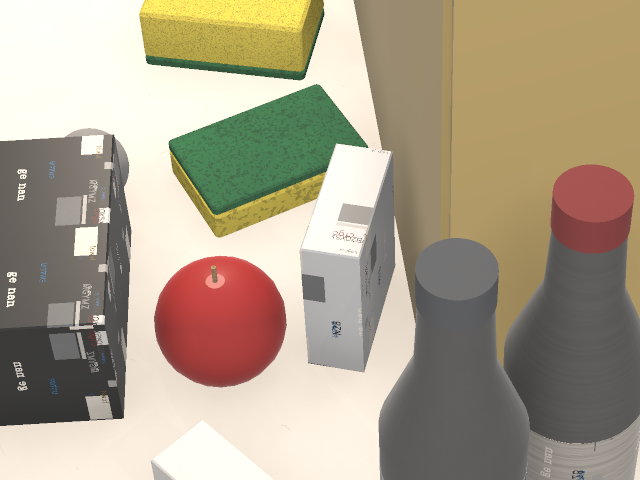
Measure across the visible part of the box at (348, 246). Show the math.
Real span ≈ 11.3 cm
Edges: (331, 366), (363, 147)
Span in pixels = sqrt((363 - 331)^2 + (366 - 147)^2) = 221 px
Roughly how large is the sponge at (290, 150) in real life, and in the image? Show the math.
Real span ≈ 9.9 cm
Edges: (186, 192), (352, 126)
Span in pixels = sqrt((352 - 186)^2 + (192 - 126)^2) = 179 px
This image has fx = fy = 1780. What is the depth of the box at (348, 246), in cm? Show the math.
Depth = focal length * real span / span in pixels = 1780 * 11.3 / 221 = 91.0 cm
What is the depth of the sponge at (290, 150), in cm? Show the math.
Depth = focal length * real span / span in pixels = 1780 * 9.9 / 179 = 98.4 cm
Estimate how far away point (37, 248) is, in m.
0.87
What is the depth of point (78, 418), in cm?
88.7
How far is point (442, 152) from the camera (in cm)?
72.1
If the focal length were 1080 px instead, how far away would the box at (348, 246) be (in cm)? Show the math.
Depth = focal length * real span / span in pixels = 1080 * 11.3 / 221 = 55.2 cm
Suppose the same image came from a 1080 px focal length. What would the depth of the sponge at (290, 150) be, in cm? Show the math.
Depth = focal length * real span / span in pixels = 1080 * 9.9 / 179 = 59.7 cm
